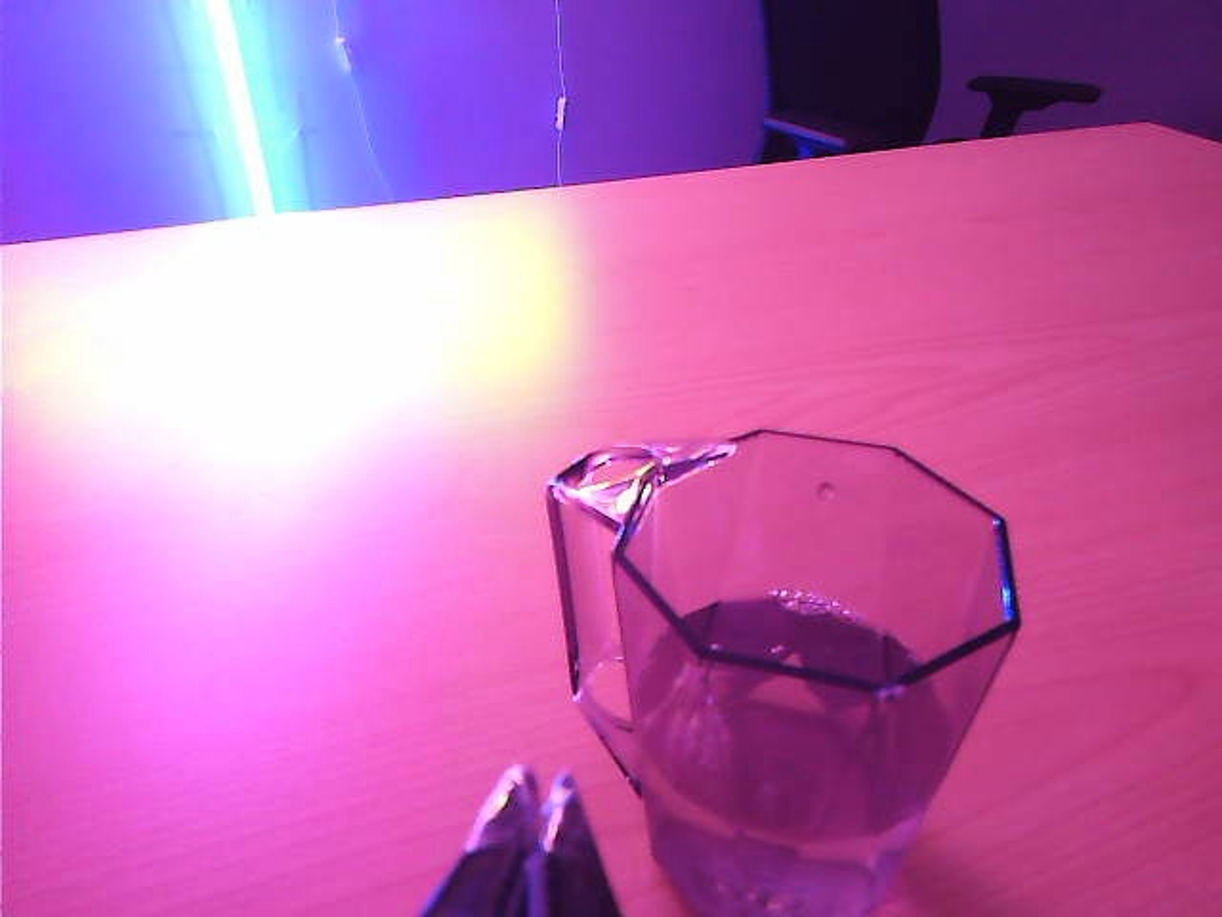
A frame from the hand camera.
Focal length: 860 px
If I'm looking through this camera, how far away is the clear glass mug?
22.9 cm
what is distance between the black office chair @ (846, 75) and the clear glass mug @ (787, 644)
156.5 cm
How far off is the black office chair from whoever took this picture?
156.3 cm
